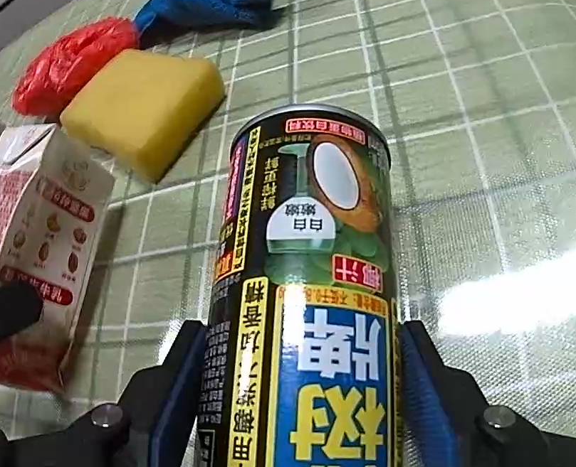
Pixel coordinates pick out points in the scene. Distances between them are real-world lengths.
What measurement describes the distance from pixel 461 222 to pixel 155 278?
4.88 inches

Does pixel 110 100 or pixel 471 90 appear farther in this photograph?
pixel 110 100

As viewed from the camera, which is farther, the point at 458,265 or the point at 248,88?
the point at 248,88

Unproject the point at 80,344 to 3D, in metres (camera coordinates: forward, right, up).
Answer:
(0.178, -0.094, -0.051)

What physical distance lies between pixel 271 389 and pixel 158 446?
0.027 metres

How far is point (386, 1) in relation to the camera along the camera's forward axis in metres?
0.216

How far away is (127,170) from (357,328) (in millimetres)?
173

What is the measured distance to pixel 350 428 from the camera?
0.084 meters

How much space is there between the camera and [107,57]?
0.256 m

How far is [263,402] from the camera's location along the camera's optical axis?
8.6 centimetres

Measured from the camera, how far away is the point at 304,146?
0.370 ft

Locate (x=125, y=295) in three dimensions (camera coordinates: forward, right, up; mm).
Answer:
(182, -71, -27)

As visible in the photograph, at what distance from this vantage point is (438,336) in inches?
4.96

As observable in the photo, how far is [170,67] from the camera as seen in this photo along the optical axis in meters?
0.215

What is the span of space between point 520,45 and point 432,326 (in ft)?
0.444

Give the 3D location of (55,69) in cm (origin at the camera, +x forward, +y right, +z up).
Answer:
(25.5, -16.1, 11.1)

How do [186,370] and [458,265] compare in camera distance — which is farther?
[458,265]

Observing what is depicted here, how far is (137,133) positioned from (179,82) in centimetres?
3.4

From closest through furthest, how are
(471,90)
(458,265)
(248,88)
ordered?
1. (458,265)
2. (471,90)
3. (248,88)

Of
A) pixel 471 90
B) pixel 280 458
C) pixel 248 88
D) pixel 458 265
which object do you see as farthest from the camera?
pixel 248 88

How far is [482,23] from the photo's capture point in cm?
18.1

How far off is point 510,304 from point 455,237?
3.0 cm

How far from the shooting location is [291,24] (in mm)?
235
